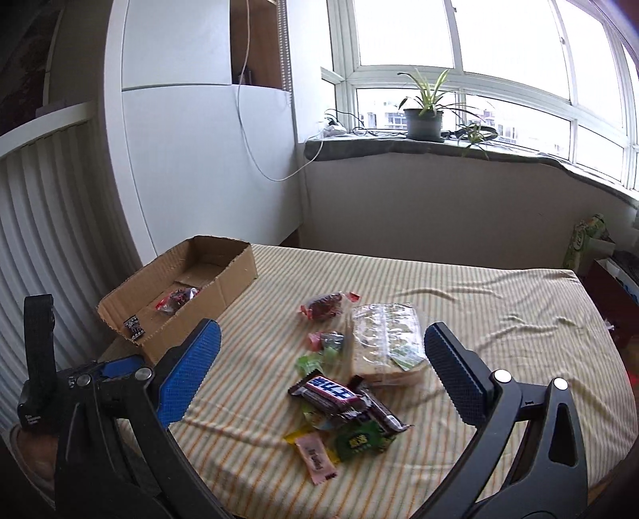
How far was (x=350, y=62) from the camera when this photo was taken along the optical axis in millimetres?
1170

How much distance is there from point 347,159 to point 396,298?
57.6cm

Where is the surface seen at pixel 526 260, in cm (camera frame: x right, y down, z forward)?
(75.6, 2.7, 67.0)

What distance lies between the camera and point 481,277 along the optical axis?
361mm

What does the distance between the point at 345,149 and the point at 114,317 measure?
0.783 meters

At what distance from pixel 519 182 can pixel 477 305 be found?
57.9cm

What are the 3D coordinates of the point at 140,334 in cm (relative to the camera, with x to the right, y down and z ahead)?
(-27.2, 12.3, 28.3)

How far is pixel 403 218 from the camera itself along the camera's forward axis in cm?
79.8

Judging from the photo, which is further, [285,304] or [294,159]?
[294,159]

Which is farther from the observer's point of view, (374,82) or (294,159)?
(374,82)

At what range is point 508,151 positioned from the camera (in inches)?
23.39

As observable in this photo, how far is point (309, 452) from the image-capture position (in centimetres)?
15.6

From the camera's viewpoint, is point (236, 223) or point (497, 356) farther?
point (236, 223)

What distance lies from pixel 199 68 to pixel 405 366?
0.638 m

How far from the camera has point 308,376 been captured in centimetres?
23.6

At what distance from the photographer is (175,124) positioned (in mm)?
370

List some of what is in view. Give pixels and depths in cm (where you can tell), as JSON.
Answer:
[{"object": "potted plant", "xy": [423, 116], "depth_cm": 67.7}, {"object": "green packet", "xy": [360, 437], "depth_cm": 16.3}, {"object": "pink sachet", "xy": [318, 459], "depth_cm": 15.1}, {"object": "dark chocolate bar", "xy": [332, 393], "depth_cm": 18.9}, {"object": "large clear bag", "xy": [383, 343]}, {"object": "red-ended clear packet", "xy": [326, 306]}]

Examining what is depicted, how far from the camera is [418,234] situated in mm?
800
